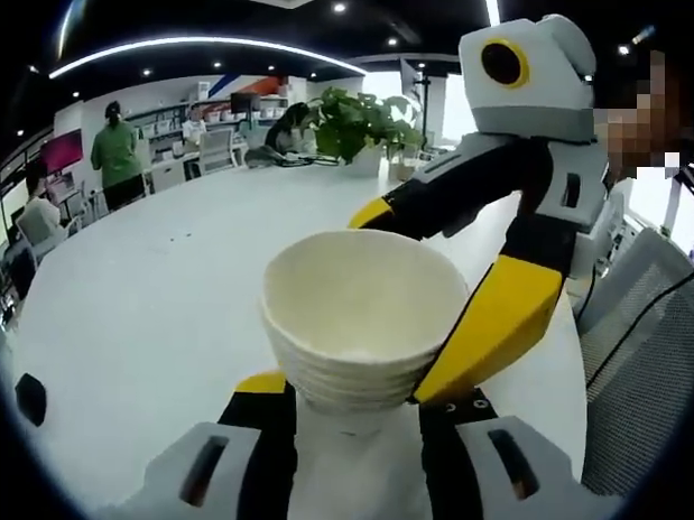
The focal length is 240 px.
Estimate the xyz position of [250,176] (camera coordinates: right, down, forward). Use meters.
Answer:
(-0.348, -0.299, 0.766)

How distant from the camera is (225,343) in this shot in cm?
18.1

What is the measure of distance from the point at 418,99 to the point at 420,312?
7.994ft

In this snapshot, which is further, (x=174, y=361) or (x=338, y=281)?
(x=174, y=361)

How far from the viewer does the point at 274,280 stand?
0.084 metres

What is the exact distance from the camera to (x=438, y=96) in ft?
14.047

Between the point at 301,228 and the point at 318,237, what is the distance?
0.955 ft

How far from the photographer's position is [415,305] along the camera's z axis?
0.319 ft

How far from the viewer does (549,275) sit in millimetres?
47

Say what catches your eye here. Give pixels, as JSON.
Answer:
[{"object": "round white table", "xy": [147, 316]}]

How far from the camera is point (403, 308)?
0.101 m

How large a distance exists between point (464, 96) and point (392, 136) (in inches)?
209.02

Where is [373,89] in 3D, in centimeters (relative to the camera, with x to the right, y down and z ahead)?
(65.2, -435.8, 487.7)

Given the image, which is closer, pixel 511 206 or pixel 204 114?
pixel 511 206

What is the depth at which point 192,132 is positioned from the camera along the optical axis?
284.1 cm

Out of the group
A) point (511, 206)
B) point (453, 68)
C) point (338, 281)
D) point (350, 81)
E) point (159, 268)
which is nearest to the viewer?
point (338, 281)

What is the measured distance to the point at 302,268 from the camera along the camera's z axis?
0.319 ft

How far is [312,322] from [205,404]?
12.5 centimetres
